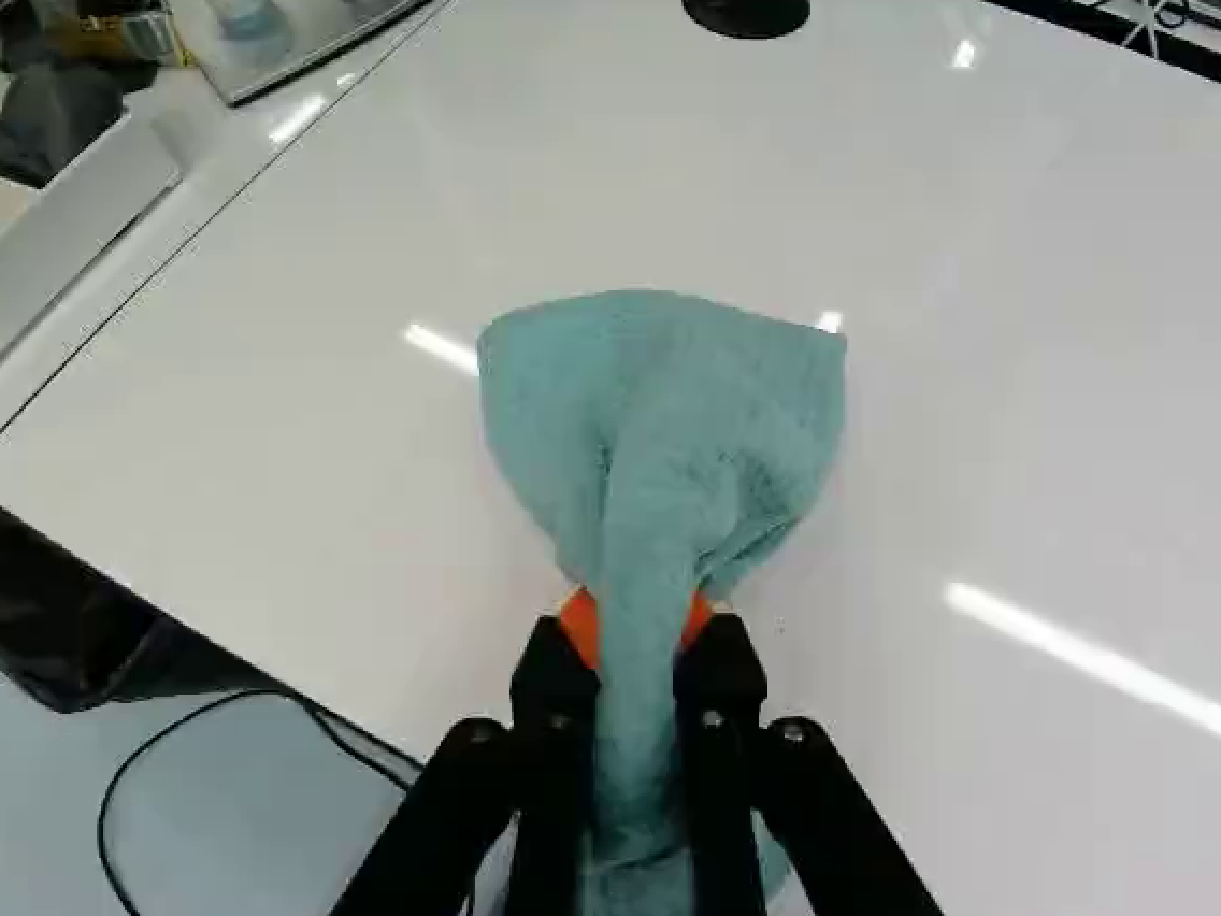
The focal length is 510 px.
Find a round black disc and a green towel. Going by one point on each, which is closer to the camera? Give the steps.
Round black disc: at (749, 5), depth ≈ 34.8 cm
Green towel: at (665, 424), depth ≈ 17.0 cm
Compare the depths: 17.0 < 34.8
Answer: green towel
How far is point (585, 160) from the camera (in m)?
0.30
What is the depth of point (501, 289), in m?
0.26
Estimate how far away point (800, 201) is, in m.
0.28
